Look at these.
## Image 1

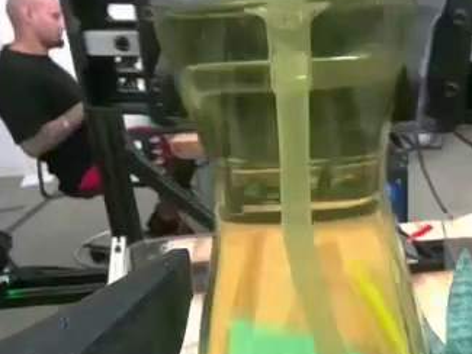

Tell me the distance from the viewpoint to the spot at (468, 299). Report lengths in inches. 11.4 inches
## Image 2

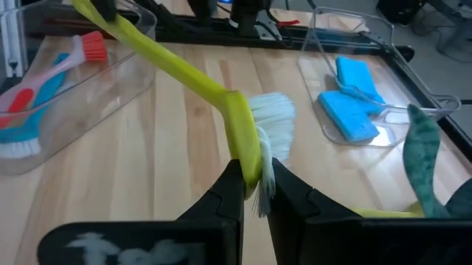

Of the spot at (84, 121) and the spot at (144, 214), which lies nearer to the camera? the spot at (144, 214)
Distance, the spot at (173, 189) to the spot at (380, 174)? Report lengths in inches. 12.1 inches
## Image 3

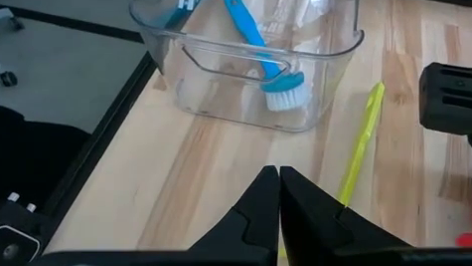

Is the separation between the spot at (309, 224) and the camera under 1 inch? no
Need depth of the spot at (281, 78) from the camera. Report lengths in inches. 9.2 inches
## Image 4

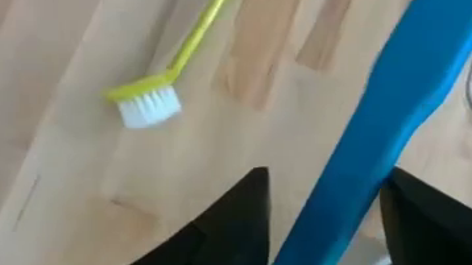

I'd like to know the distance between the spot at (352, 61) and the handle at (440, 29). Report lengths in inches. 10.0 inches
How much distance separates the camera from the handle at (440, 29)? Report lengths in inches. 4.0 inches
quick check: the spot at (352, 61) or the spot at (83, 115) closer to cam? the spot at (83, 115)
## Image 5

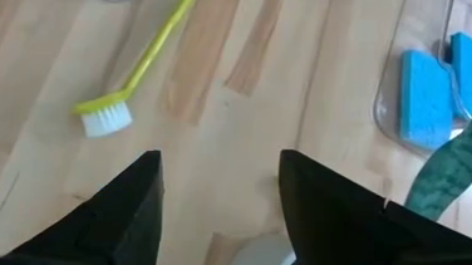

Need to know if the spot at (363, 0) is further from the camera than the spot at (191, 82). yes
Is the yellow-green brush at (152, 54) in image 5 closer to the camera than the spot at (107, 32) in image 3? yes
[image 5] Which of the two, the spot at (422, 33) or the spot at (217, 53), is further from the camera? the spot at (422, 33)
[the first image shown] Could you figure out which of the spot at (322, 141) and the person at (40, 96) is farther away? the person at (40, 96)
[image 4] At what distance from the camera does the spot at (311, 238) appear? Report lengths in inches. 4.2 inches
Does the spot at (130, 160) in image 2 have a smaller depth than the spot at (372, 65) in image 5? yes
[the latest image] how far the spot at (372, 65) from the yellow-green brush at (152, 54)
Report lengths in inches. 10.0 inches
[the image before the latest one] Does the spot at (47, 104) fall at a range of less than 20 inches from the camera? yes
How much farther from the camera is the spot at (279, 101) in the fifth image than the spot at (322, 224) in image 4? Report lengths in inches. 12.0 inches
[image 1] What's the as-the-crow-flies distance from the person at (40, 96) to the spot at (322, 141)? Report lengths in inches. 79.3 inches
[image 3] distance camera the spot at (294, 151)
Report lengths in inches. 11.3 inches
